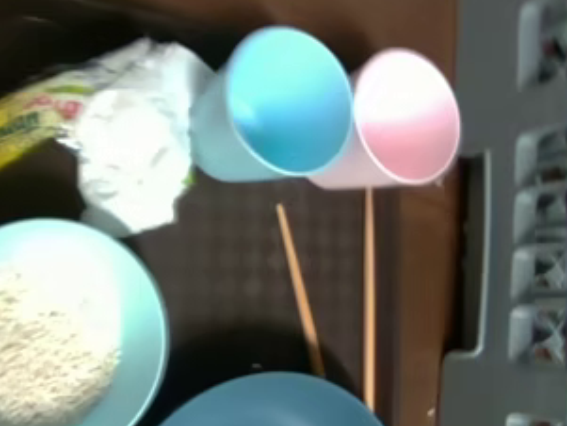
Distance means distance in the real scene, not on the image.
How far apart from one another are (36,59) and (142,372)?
0.184m

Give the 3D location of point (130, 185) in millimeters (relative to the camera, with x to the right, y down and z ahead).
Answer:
(-86, -15, 338)

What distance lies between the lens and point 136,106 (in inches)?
12.73

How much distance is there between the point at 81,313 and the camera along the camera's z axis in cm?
31.9

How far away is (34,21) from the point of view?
33.8 cm

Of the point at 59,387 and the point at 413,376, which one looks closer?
the point at 59,387

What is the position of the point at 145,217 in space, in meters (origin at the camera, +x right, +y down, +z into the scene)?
(-0.081, 0.003, 0.350)

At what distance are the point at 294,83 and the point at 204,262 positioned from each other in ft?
0.388

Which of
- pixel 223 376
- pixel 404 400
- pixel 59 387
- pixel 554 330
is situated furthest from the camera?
pixel 404 400

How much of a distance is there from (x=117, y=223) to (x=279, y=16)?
187 mm

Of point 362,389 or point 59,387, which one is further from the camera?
point 362,389

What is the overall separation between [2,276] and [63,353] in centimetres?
5.2

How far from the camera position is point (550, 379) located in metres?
0.394

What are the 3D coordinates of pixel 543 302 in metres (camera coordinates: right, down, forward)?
(0.166, 0.059, 0.413)

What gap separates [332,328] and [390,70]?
0.552 ft

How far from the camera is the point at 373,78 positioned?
36.3cm

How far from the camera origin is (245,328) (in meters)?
0.381

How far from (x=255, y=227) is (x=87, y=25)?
0.158m

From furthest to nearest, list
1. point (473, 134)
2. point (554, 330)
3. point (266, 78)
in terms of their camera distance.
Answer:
point (473, 134) → point (554, 330) → point (266, 78)

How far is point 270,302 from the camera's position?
0.393 meters

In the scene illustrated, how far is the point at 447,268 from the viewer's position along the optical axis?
47.7cm

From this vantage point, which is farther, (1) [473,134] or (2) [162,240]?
(1) [473,134]

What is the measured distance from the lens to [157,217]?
1.165ft
